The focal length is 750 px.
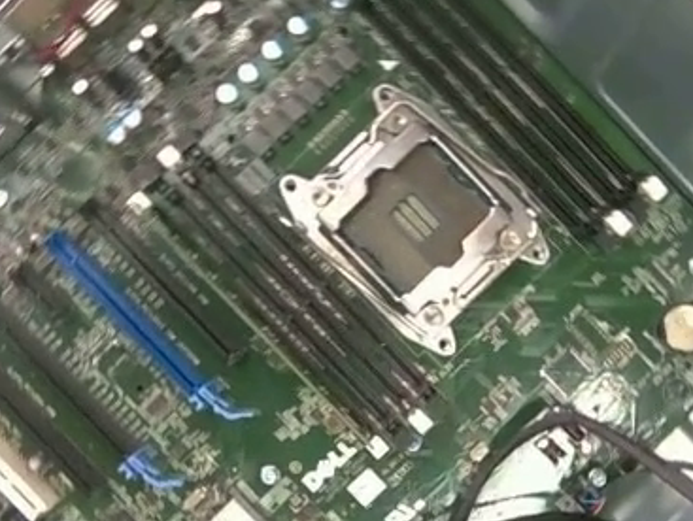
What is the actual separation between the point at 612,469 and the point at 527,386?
51 mm

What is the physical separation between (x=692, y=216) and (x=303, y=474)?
20.2 centimetres

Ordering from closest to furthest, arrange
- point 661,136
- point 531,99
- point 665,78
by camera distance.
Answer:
point 665,78
point 661,136
point 531,99

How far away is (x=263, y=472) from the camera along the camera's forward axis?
0.315 metres

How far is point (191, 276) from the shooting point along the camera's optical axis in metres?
0.323

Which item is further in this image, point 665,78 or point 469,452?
point 469,452

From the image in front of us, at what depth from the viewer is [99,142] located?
0.330 m

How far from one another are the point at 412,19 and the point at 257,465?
20.2 centimetres

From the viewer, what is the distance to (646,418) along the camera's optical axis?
0.310m

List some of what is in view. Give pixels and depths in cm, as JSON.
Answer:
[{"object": "motherboard", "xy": [284, 316], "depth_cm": 31.5}, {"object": "CPU socket", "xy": [414, 221], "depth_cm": 31.9}]

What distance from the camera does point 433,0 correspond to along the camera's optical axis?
324mm

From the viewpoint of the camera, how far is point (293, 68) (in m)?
0.327

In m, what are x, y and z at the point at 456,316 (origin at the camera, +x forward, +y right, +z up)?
(0.316, 0.047, -0.024)

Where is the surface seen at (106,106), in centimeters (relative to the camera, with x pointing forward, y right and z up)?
(33.0, -10.2, 6.5)

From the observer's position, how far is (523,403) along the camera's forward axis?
313mm

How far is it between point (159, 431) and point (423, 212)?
0.484 feet

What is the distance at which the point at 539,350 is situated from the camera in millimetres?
314
